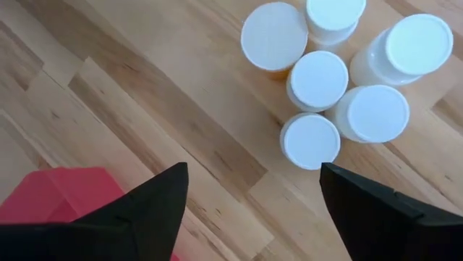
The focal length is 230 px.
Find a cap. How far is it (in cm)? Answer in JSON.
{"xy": [309, 138], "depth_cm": 15.0}
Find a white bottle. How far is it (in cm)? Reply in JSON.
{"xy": [409, 51], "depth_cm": 13.8}
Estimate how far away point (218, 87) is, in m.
0.236
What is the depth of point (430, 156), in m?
0.200
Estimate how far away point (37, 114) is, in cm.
28.3
